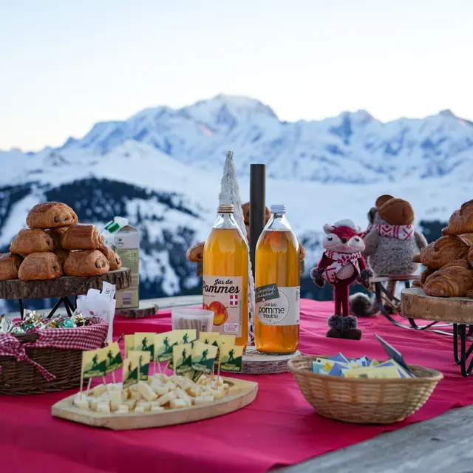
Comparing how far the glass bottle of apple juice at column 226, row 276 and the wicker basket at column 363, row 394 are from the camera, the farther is the glass bottle of apple juice.
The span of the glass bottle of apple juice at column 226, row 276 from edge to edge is 0.08 metres.
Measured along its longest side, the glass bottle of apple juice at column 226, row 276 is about 0.28 metres.
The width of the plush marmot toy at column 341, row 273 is 0.17 metres.
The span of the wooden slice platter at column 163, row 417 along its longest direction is 0.34 metres.
